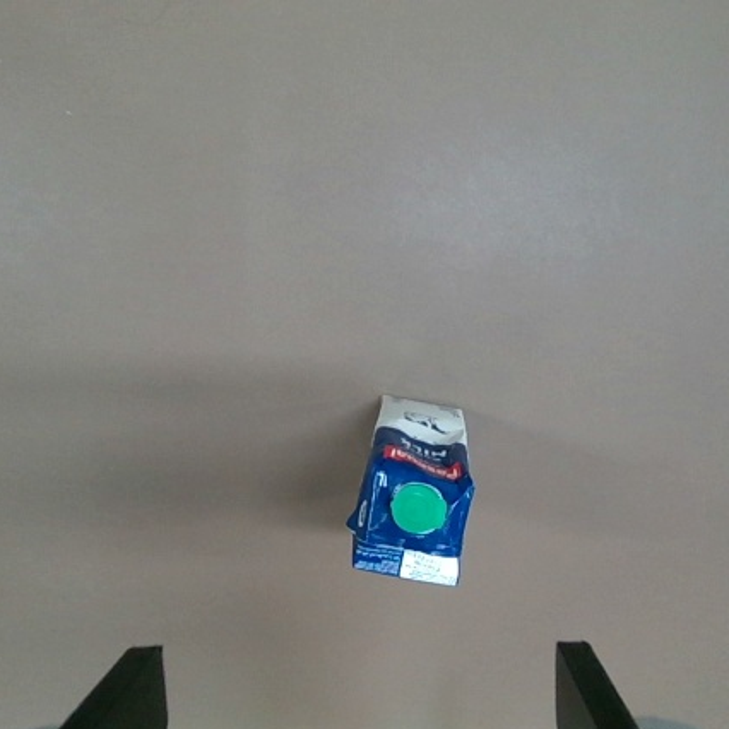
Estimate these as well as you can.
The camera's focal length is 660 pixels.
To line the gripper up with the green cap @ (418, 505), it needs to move 2.2cm to the right.
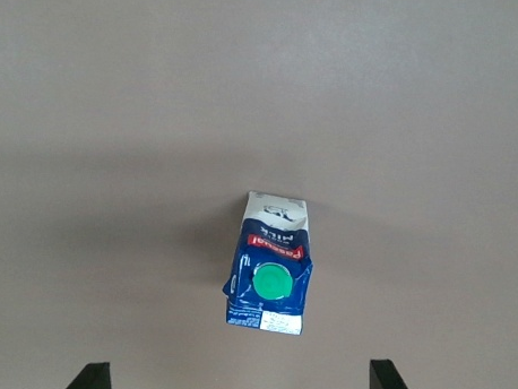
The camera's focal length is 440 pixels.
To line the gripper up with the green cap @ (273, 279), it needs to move 1.6cm to the right.
